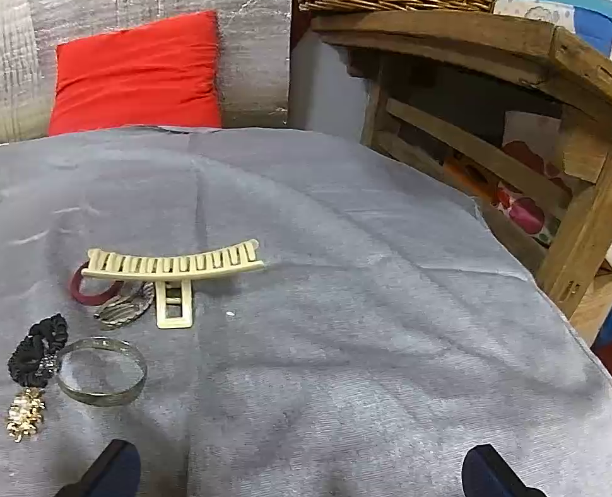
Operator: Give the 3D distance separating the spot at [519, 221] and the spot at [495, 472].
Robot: Looks like 72.0 cm.
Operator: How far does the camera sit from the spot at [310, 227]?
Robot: It's about 39.0 cm away.
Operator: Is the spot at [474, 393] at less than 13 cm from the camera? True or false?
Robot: False.
